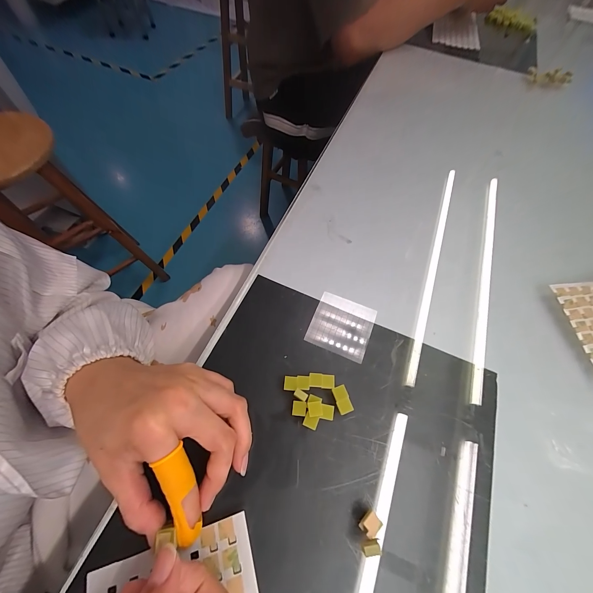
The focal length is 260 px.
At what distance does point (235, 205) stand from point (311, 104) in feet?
3.447

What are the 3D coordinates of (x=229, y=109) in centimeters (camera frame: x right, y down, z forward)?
(-49.7, -139.7, 192.7)

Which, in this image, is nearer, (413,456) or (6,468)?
(6,468)

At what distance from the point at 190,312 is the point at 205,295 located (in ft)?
0.080

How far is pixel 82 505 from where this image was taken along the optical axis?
258mm

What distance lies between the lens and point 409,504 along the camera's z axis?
811 mm

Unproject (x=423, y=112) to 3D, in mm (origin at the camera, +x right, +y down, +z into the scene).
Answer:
(331, -480, 672)

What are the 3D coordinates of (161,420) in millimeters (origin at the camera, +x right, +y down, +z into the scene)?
(-80, 74, 153)

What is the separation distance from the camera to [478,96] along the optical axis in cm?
63.8

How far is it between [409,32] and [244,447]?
823 mm

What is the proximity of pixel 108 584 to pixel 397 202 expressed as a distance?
1161 mm

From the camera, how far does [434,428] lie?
34.92 inches

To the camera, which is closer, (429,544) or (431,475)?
(429,544)

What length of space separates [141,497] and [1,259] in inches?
9.31

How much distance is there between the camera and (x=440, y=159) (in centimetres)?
85.2

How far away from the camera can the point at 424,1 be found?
19.72 inches

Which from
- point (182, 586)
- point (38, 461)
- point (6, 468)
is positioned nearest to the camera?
point (182, 586)

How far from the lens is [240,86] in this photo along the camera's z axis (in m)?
1.909

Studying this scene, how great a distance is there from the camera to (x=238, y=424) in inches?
6.96

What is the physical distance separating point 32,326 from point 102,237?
1111 millimetres

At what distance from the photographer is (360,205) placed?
3.443ft

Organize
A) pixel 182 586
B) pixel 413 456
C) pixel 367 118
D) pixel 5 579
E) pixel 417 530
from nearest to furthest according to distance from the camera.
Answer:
pixel 182 586 → pixel 5 579 → pixel 367 118 → pixel 417 530 → pixel 413 456
